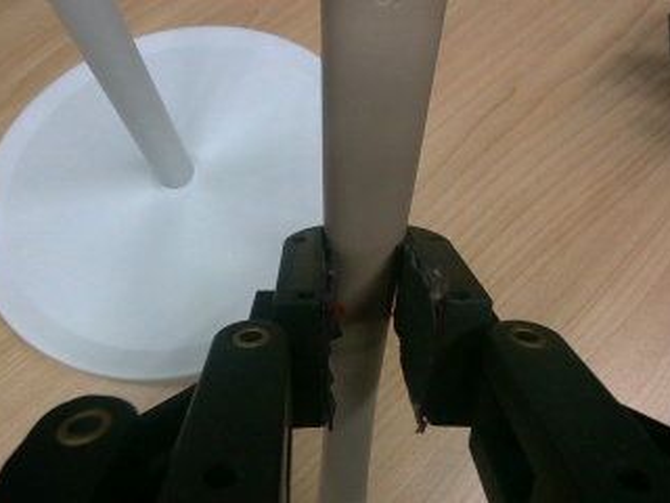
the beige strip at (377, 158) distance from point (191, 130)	19 centimeters.
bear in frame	No.
